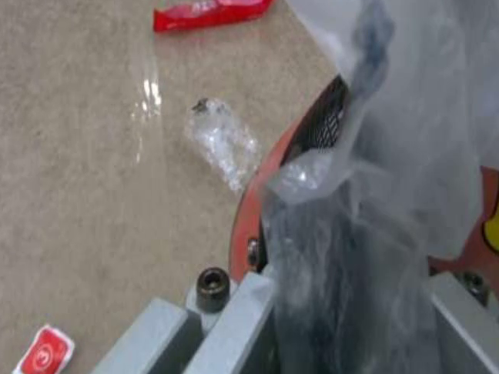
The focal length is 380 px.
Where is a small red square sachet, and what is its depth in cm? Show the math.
Location: (43, 358)
Endpoints: (28, 349), (62, 370)
Size in pixels = √((62 − 28)² + (370 − 349)²) = 40 px
Real size ≈ 4.1 cm
Depth = focal length × real size / size in pixels = 380 × 4.1 / 40 = 38.9 cm
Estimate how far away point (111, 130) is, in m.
0.532
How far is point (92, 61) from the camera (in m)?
0.564
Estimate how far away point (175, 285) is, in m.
0.478
